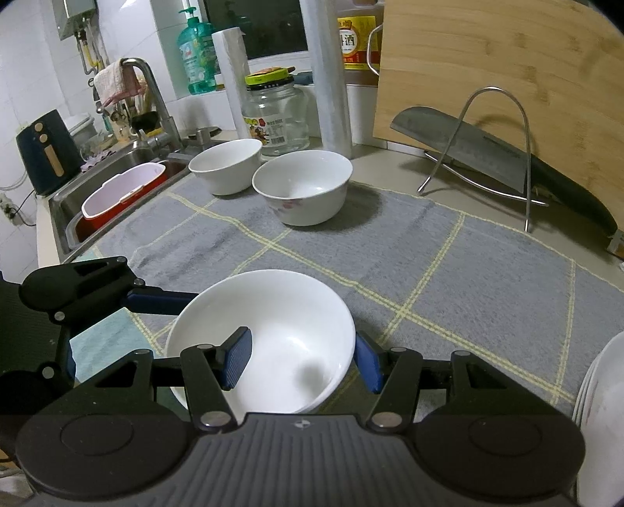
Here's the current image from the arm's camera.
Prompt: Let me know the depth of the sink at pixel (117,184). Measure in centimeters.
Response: 57.5 cm

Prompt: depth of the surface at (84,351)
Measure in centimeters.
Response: 23.4 cm

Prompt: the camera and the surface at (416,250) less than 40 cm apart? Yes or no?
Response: yes

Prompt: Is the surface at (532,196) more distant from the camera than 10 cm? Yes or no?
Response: yes

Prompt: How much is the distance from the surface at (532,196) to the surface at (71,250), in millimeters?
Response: 703 mm

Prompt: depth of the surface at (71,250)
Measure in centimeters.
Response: 41.7 cm

